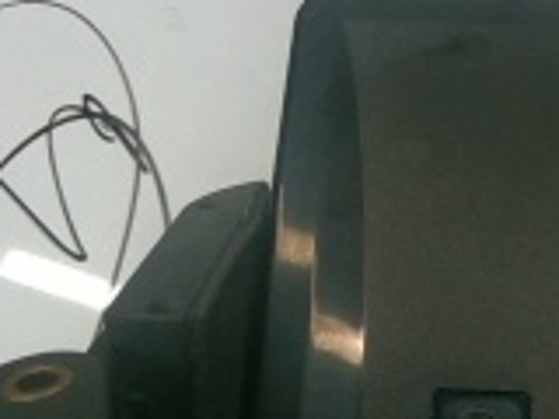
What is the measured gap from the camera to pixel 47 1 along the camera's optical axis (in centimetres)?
20.7

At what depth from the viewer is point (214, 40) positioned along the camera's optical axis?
19.2 centimetres

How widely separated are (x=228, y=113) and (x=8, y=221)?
0.174 ft

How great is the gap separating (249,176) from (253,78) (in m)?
0.027

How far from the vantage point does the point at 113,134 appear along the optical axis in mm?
183

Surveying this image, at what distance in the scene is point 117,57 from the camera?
19.4 centimetres

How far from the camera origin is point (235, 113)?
0.180m

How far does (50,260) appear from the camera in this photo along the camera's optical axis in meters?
0.171

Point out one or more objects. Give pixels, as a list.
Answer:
- black eraser (480, 336)

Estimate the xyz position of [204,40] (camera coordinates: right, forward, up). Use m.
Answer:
(-0.017, 0.192, 0.041)

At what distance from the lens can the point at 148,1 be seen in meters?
0.201

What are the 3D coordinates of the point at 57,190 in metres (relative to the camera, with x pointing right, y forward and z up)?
(-0.047, 0.178, 0.004)

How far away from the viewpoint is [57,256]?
17.1cm
